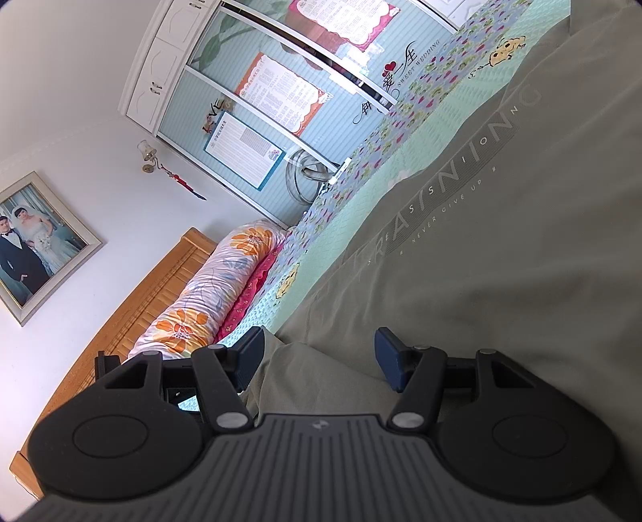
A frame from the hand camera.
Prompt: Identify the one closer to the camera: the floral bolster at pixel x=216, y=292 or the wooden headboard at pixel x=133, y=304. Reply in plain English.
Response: Out of the floral bolster at pixel x=216, y=292 and the wooden headboard at pixel x=133, y=304, closest to the camera is the floral bolster.

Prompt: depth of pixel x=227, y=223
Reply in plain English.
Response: The distance between the lens and pixel x=227, y=223 is 220 cm.

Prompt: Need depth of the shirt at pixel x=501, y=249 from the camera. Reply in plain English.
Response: Along the camera's viewing axis, the shirt at pixel x=501, y=249 is 11 cm out.

